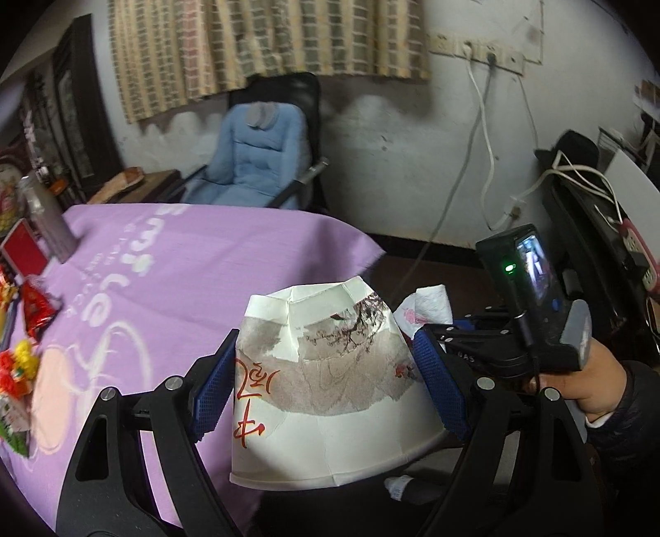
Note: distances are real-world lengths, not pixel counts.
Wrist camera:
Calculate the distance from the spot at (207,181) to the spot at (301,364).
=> 1011mm
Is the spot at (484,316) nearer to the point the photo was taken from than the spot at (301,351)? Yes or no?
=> No
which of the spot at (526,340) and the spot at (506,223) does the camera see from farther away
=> The spot at (506,223)
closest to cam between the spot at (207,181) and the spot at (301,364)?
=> The spot at (301,364)
